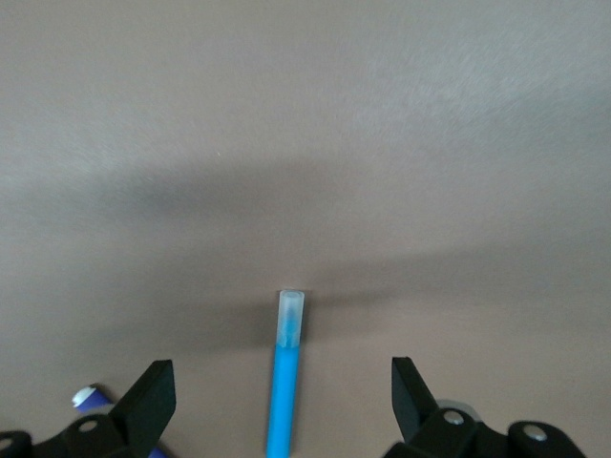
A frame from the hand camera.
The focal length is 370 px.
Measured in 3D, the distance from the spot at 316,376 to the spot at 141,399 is 15 centimeters.
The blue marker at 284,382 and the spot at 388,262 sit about 10 centimeters from each other.
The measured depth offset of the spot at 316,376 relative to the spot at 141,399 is 13 centimeters.
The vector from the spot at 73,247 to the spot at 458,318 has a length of 26 centimeters.
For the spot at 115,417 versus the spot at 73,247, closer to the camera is the spot at 115,417.
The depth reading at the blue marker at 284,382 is 24 centimeters.
